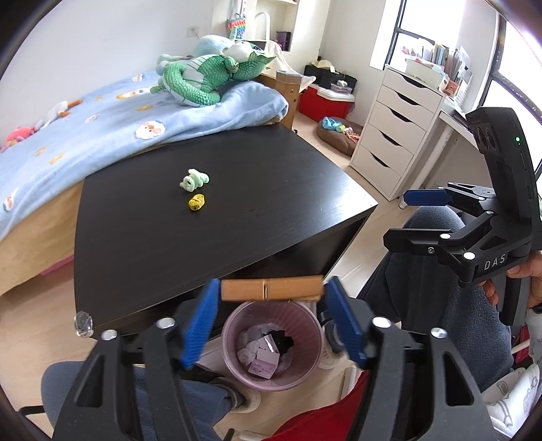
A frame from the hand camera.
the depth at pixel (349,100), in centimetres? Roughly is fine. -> 145 centimetres
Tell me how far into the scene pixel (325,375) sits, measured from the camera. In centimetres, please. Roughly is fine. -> 51 centimetres
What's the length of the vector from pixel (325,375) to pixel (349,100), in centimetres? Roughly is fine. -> 187 centimetres
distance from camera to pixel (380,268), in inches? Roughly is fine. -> 13 inches
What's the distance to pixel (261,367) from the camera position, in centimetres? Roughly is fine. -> 46 centimetres
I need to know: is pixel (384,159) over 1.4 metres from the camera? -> no
